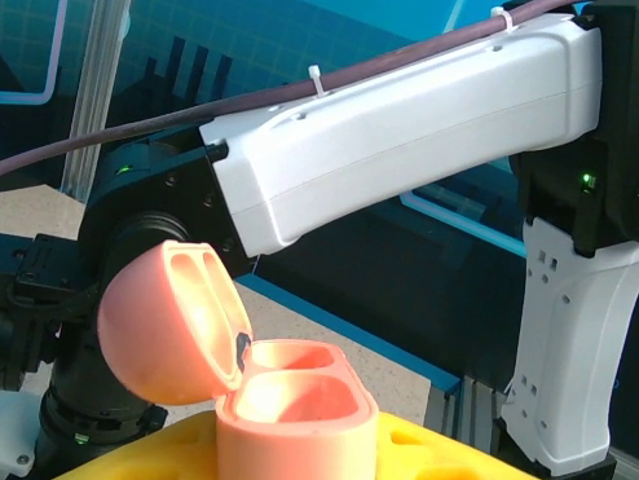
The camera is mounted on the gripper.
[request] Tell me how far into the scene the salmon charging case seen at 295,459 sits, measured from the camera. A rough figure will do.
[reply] 6 cm from the camera.
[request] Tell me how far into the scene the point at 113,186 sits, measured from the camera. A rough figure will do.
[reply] 20 cm from the camera.
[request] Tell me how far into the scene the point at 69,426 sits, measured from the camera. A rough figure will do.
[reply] 24 cm from the camera.
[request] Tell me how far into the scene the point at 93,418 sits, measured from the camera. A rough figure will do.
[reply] 24 cm from the camera.
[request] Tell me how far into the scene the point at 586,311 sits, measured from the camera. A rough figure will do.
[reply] 31 cm from the camera.
